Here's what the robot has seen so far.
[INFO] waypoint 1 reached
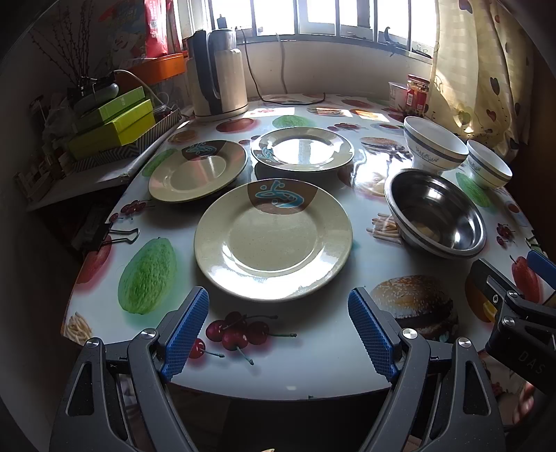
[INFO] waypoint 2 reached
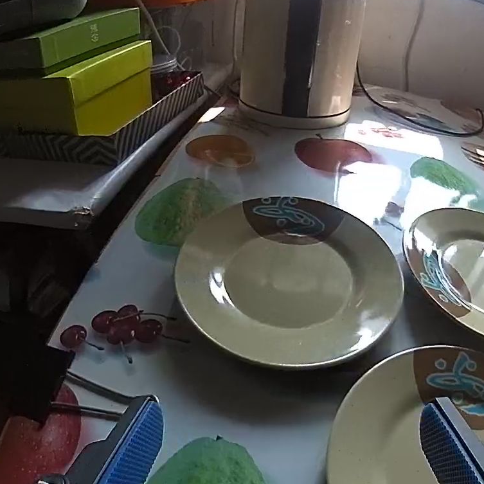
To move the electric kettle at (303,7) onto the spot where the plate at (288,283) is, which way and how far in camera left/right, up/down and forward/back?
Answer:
Left 1.3 centimeters; down 25.1 centimeters; back 2.3 centimeters
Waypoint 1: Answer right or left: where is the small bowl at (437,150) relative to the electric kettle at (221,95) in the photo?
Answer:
Right
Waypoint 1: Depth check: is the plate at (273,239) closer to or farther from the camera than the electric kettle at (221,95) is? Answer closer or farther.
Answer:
Closer
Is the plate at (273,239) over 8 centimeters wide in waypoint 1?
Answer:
Yes
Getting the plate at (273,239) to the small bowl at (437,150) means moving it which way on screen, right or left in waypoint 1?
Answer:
Right
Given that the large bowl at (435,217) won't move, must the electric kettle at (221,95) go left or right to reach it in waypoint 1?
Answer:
Right
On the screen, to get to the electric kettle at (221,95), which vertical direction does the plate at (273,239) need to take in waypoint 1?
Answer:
Up
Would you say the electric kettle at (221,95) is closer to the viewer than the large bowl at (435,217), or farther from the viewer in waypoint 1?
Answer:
Farther
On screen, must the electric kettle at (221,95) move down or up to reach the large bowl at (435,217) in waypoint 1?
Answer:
Down
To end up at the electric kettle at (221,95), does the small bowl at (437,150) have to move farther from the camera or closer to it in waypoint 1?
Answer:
Farther
